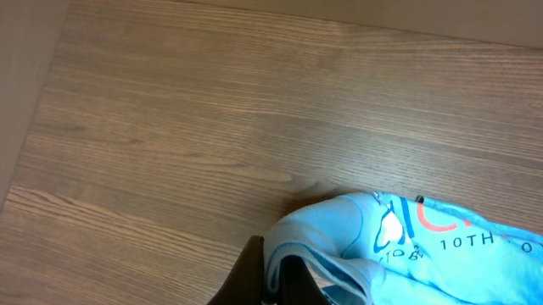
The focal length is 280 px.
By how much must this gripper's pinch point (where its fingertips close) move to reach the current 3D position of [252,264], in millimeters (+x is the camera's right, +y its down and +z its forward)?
(-4, -5, -23)

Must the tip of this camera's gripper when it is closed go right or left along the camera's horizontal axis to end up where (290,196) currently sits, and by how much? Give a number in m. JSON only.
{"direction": "right", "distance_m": 0.028}

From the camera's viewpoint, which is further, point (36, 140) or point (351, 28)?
point (36, 140)

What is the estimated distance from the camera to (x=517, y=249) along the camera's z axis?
34.2cm

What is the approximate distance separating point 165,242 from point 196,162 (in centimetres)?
13.3

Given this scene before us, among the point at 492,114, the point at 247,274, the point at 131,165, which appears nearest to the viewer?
the point at 247,274

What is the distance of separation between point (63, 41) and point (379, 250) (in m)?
0.638

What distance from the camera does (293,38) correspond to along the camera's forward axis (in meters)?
0.444

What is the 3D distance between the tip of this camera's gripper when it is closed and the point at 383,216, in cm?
31.2

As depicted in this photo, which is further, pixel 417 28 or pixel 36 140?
pixel 36 140

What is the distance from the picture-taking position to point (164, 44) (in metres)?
0.474

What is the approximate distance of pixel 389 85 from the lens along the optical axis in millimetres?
414

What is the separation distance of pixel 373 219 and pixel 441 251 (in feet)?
0.304

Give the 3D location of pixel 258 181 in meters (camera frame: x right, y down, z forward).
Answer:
(-0.022, 0.043, 0.419)

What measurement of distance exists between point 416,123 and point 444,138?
44mm

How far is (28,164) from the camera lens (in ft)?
1.564

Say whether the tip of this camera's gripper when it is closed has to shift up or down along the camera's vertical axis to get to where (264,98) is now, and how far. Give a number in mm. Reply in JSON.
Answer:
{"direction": "up", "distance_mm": 120}

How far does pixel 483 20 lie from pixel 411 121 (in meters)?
0.182

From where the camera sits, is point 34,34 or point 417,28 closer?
point 417,28

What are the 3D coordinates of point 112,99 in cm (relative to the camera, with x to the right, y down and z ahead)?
(-27.6, -9.3, 47.2)

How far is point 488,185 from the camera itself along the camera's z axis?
37.7 centimetres

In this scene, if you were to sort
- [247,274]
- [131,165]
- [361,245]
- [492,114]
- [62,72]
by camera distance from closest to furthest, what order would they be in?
[247,274] < [361,245] < [492,114] < [131,165] < [62,72]

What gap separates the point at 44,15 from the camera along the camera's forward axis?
513mm

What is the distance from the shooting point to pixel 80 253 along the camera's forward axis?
1.444 ft

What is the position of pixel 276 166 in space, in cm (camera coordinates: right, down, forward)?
(0.5, 2.0, 41.9)

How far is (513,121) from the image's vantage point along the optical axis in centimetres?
38.4

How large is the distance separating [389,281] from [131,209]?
393 millimetres
